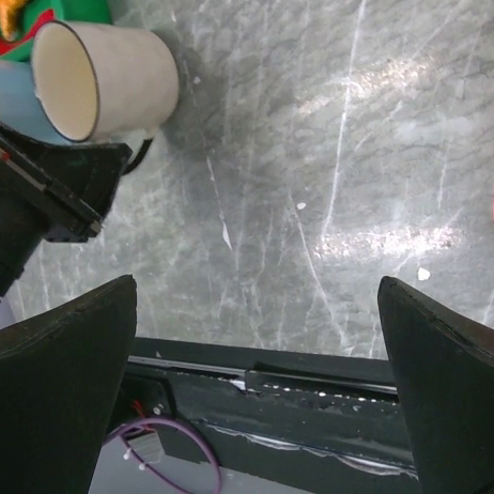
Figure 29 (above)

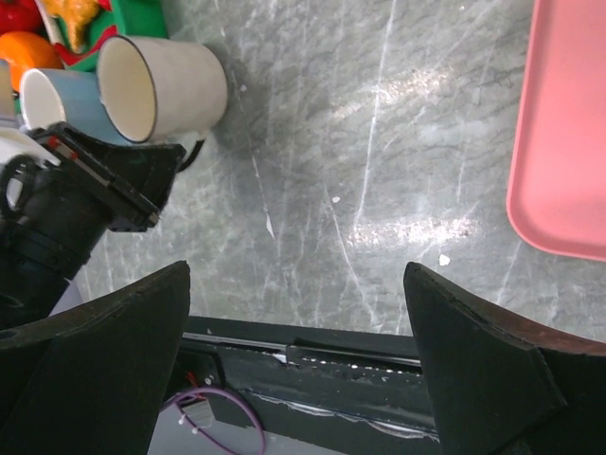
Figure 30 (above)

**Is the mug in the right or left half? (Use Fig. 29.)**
left

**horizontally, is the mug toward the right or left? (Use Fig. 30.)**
left

